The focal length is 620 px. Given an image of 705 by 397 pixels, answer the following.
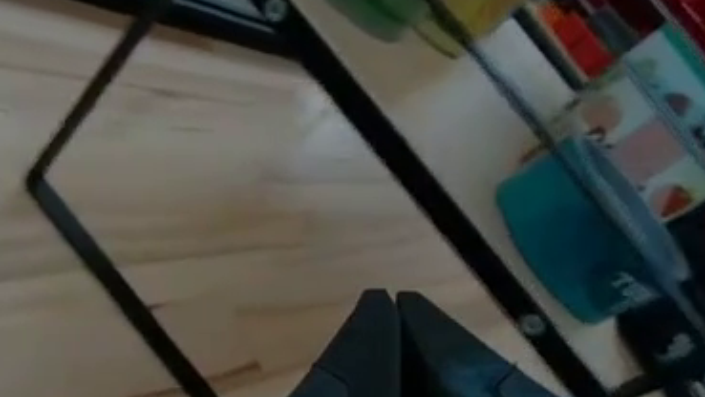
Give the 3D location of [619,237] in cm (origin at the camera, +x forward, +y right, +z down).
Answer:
(19.8, 8.5, 1.3)

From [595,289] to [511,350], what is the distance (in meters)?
0.323

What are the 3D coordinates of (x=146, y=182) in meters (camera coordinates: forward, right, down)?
(0.323, -0.108, -0.008)

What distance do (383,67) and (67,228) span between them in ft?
0.514

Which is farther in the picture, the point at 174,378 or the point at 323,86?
the point at 174,378

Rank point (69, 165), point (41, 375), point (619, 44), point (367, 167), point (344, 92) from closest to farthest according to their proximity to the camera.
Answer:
point (344, 92), point (41, 375), point (69, 165), point (367, 167), point (619, 44)

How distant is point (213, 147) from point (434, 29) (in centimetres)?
16.3

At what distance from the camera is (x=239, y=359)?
0.972 ft

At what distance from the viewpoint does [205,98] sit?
0.406 metres

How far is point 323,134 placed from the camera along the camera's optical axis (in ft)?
1.631

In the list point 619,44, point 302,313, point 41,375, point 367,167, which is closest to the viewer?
point 41,375

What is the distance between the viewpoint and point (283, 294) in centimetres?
34.8

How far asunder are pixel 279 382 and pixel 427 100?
0.161 metres

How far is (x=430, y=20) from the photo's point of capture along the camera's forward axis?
284mm

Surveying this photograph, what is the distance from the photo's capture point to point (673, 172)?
0.248 metres

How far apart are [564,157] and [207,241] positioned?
19.5 cm

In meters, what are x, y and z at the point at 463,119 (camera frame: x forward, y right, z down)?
(0.254, 0.045, -0.032)

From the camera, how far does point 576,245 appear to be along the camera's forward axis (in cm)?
20.5

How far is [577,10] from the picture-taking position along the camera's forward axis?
3.381 m

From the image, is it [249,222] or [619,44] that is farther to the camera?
[619,44]

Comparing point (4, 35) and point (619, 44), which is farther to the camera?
point (619, 44)

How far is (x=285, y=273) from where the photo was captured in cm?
35.8

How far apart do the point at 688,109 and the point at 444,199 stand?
23.5 centimetres
